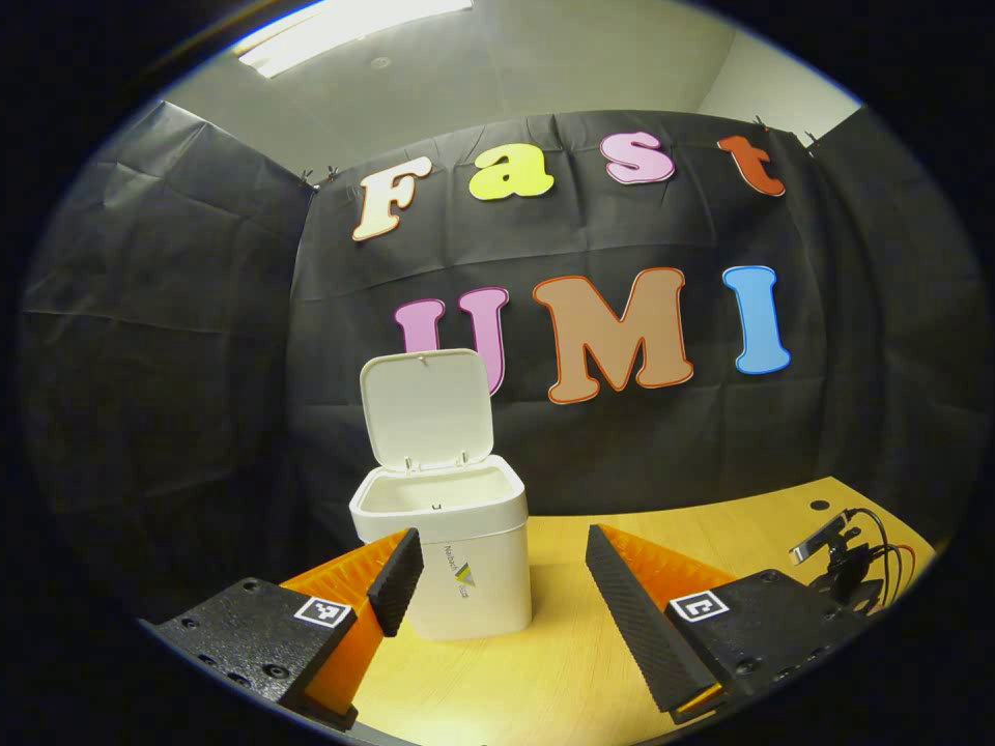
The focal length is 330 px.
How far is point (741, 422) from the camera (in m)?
0.594
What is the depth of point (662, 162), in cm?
58.4
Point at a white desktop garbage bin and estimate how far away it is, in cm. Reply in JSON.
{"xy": [442, 488], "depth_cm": 47.1}
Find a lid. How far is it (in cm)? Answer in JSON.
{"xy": [423, 386], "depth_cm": 45.5}
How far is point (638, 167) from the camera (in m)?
0.609
